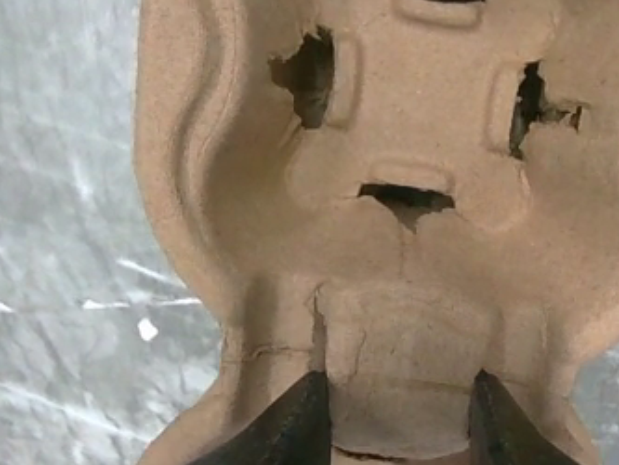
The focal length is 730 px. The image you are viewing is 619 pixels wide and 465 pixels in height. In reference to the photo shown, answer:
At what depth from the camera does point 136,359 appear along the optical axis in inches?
9.54

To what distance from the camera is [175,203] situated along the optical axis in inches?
5.41

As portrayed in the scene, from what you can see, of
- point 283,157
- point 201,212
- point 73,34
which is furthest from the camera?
point 73,34

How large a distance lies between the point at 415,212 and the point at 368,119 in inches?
0.92

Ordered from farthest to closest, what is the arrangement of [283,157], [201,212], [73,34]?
1. [73,34]
2. [283,157]
3. [201,212]

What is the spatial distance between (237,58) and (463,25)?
0.056 m

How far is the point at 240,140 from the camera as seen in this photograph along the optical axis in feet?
0.473

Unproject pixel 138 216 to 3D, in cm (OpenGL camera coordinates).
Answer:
(-5.1, 0.4, -23.6)

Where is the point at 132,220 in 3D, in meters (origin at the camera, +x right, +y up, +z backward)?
(-0.053, 0.003, -0.236)

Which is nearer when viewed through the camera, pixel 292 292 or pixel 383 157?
pixel 292 292

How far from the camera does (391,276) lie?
0.147 m

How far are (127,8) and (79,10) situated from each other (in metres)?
0.014

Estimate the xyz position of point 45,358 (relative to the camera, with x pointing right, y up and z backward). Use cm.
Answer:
(-8.4, -4.1, -24.8)

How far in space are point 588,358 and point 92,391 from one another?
0.168 m

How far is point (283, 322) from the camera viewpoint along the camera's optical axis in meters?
0.146

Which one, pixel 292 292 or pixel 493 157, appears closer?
pixel 292 292

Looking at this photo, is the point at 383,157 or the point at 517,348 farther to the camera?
the point at 383,157

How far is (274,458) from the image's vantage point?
9.9cm

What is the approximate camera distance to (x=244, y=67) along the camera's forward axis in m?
0.136

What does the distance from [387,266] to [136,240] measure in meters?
0.111

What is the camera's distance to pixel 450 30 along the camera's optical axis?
0.164 metres

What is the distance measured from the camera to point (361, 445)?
14.7cm

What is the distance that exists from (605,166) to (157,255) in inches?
5.68
